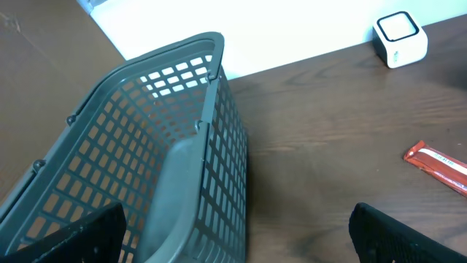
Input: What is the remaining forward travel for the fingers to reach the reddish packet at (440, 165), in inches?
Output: approximately 10.0 in
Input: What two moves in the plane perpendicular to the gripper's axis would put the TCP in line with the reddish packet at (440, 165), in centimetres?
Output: 34.0 cm right, then 14.9 cm down
